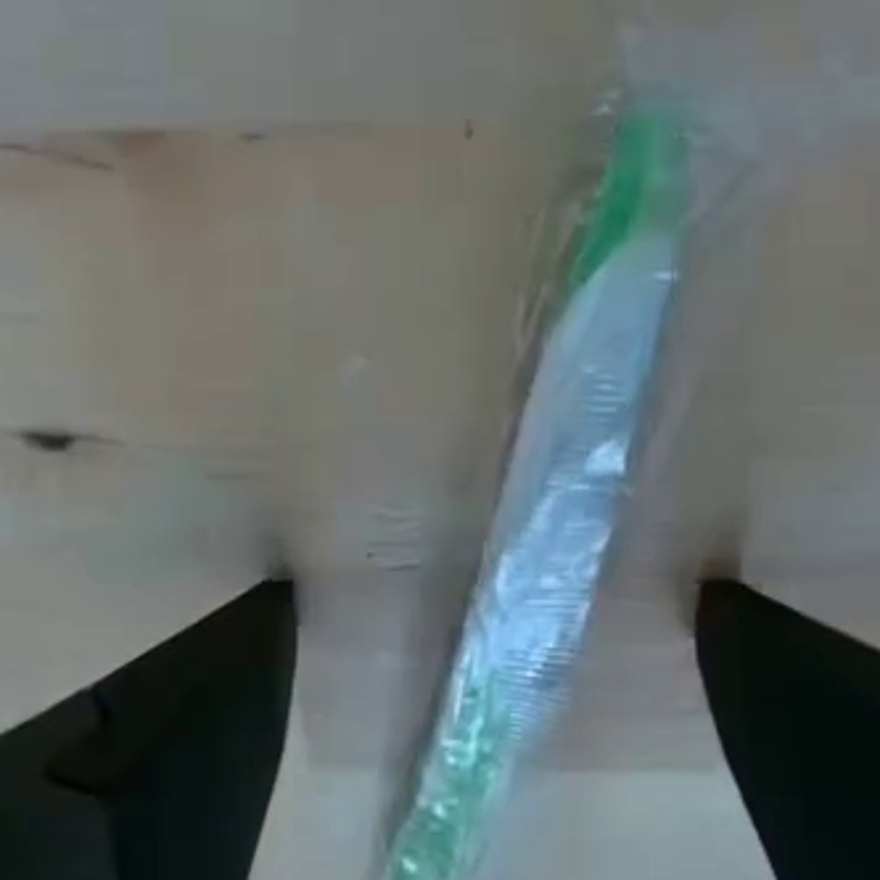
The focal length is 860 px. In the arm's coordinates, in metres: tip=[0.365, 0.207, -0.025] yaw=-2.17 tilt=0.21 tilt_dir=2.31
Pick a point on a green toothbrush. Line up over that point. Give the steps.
Green toothbrush: pixel (550, 524)
Where the gripper would land: (504, 615)
Offset right in the image ≈ 0.003 m
Offset up in the image ≈ 0.026 m
Image right, in the arm's axes = (cos(yaw), sin(yaw)) = (cos(-2.17), sin(-2.17)) = (-0.564, -0.826)
Image up, in the arm's axes = (-sin(yaw), cos(yaw)) = (0.826, -0.564)
Move = offset right × image right + offset up × image up = 0.003 × (-0.564, -0.826) + 0.026 × (0.826, -0.564) = (0.020, -0.017) m
Goal = tip + move = (0.365, 0.207) + (0.020, -0.017) = (0.385, 0.190) m
Length of the move = √(0.020² + (-0.017)²) = 0.026 m
Lined up to begin with (within 0.02 m)? 0.026 ≥ 0.02, so no
